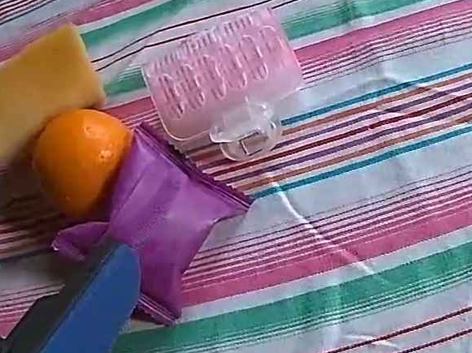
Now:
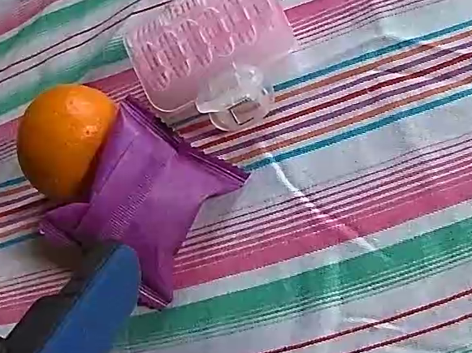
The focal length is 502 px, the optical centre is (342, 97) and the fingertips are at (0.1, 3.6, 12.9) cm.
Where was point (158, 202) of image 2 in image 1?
[171, 224]
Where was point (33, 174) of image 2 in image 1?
[48, 192]
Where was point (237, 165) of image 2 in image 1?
[245, 192]
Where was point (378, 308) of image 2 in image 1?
[376, 327]
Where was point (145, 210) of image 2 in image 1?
[159, 231]
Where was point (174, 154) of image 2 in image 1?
[186, 180]
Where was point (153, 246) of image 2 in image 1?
[166, 265]
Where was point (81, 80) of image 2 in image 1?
[96, 106]
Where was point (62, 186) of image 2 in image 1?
[75, 205]
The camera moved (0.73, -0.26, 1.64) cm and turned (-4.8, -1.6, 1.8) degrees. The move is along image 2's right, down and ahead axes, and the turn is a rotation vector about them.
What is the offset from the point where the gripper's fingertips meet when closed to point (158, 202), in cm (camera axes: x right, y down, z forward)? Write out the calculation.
Same point in image 1: (171, 224)
Lens distortion: large, but it has little effect on this depth
With the camera's turn undone = (171, 224) rotated by (4.8, 1.6, -1.8) degrees = (193, 184)
Shift in x = 193 - 158 = 35 px
Pixels from centre = 193 - 342 = -149 px
Depth = (focal length * move right - pixels from centre * move ahead) / shift = (502 * 0.73 - (-149) * 1.64) / 35 = (366.46 - (-244.36)) / 35 = 610.82 / 35 = 17.5 cm
Right of the camera: about -6.8 cm
Down from the camera: about 3.9 cm
From the fingertips = (right, down, depth) - fingertips = (-6.8, 3.9, 17.5) - (0.1, 3.6, 12.9) = (-6.9, 0.3, 4.6) cm
Between the fingers? no
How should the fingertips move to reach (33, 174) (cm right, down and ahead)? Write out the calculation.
Same point in image 1: (48, 192)
Lens distortion: too large to triangulate
Estimated depth: about 17.2 cm
Right of the camera: about -12.4 cm
Down from the camera: about 3.1 cm
From the fingertips = (right, down, depth) - fingertips = (-12.4, 3.1, 17.2) - (0.1, 3.6, 12.9) = (-12.5, -0.5, 4.3) cm
Between the fingers? no
